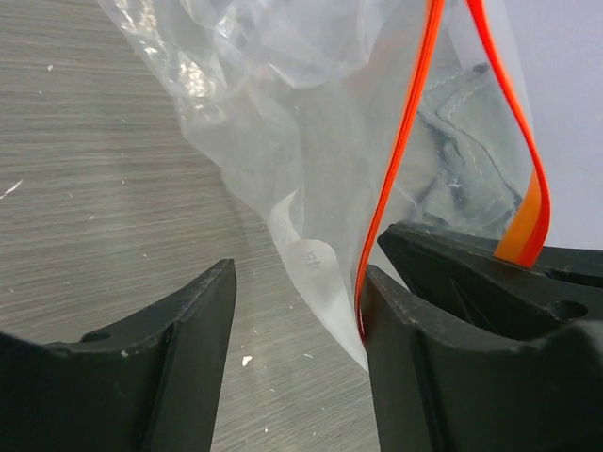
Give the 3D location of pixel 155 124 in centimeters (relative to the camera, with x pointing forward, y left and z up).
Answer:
(36.4, 14.5, 10.2)

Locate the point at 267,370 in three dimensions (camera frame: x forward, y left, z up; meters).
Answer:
(0.343, 0.032, -0.133)

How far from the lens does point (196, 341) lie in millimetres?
96

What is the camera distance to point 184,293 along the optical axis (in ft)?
0.349

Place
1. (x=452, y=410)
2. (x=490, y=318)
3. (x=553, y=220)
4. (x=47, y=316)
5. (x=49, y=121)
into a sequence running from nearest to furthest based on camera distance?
(x=452, y=410) → (x=490, y=318) → (x=47, y=316) → (x=49, y=121) → (x=553, y=220)

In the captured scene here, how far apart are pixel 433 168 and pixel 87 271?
0.461 m

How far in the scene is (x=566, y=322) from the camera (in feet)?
0.364

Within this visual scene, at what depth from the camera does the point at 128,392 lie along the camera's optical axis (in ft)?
0.193

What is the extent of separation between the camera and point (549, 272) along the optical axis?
0.129 m

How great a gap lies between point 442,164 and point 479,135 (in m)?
0.107

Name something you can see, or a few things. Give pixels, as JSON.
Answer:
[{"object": "zip-top bag", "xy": [282, 122]}]

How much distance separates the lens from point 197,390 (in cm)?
9.7

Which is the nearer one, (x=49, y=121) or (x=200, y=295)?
(x=200, y=295)

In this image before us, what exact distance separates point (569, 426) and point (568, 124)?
2.331 feet

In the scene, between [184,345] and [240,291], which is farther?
[240,291]

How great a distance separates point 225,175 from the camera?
38.3cm

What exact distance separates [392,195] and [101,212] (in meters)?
0.340

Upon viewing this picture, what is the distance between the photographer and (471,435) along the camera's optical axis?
2.36 inches
